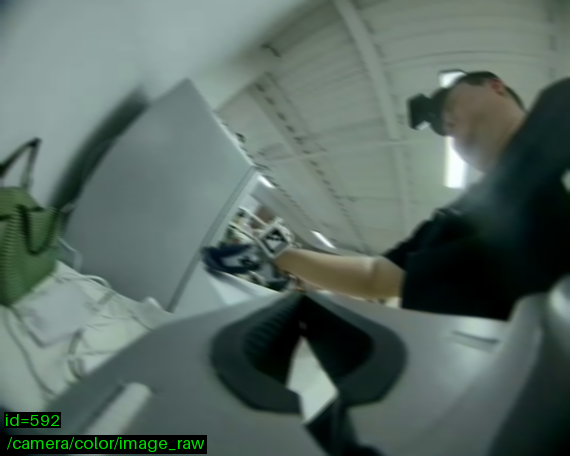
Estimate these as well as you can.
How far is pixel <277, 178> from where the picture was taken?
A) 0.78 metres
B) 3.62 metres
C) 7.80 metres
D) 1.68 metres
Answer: B
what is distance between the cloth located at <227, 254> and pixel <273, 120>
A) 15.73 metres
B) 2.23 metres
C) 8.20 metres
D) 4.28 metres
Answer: B
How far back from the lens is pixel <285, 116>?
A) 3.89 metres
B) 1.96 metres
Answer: B
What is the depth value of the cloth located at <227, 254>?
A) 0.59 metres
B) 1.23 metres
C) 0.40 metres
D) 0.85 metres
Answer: C
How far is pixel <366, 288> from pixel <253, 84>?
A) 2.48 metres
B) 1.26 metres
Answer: A
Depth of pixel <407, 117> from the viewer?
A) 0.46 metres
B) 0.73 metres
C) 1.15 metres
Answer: C
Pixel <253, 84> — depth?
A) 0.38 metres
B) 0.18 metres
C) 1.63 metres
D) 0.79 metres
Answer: C
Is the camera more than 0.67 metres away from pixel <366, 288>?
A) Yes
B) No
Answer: B
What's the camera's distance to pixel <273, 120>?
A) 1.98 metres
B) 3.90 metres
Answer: A
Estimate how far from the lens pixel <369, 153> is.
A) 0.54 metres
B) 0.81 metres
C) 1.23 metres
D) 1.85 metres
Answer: D
